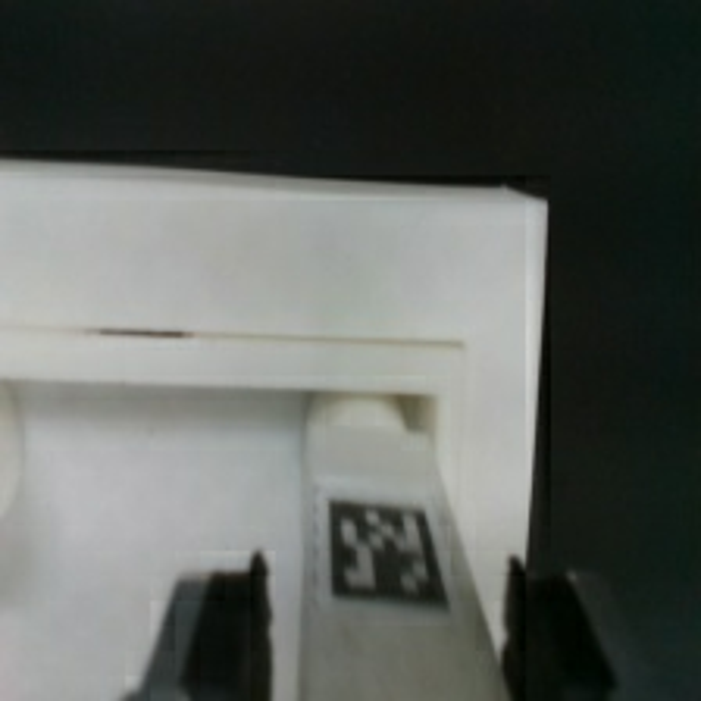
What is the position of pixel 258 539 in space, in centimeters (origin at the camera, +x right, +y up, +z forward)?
(-3.0, -3.4, 15.3)

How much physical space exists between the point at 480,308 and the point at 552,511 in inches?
2.52

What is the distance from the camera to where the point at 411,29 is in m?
0.14

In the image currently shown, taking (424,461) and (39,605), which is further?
(39,605)

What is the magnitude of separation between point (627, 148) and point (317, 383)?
10.3 cm

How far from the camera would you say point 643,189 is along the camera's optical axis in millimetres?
153

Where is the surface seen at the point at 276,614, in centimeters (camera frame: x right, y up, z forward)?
(-2.5, -4.8, 15.7)

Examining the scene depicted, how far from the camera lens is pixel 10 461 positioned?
140 mm

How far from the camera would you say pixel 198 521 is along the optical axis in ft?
0.50

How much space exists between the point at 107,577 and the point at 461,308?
0.12 meters

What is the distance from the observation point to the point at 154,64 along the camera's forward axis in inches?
5.34

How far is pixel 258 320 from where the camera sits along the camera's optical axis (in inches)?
4.71

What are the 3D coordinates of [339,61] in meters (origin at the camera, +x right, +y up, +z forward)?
(-0.005, 0.045, 0.140)

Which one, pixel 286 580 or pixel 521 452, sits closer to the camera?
pixel 521 452

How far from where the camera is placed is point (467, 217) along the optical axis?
0.12 m

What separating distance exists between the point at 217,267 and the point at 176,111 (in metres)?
0.04

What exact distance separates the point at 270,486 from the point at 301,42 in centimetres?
7.4

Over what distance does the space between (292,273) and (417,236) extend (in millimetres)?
31

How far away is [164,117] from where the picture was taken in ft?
0.45

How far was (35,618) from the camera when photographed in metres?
0.15
